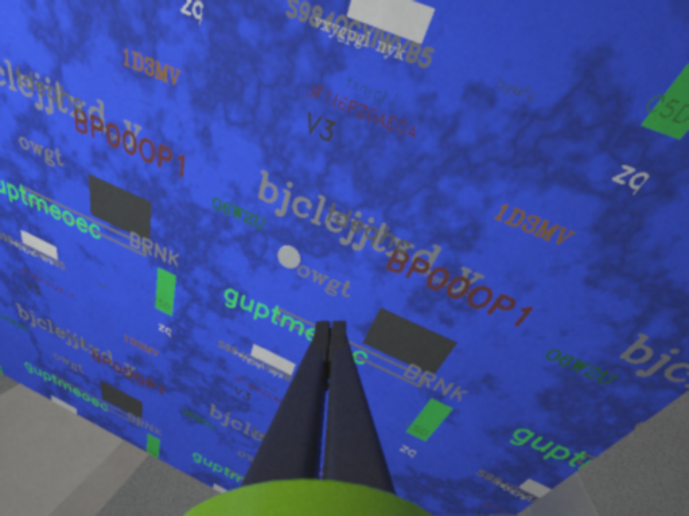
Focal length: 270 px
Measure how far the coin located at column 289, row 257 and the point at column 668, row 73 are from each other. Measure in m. 0.263 m
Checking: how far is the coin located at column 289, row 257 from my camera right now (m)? 0.242 m
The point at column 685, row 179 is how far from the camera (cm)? 16.0 cm
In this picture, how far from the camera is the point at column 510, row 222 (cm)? 19.1 cm
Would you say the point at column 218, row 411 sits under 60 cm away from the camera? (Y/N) Y
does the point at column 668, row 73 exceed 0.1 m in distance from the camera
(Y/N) Y
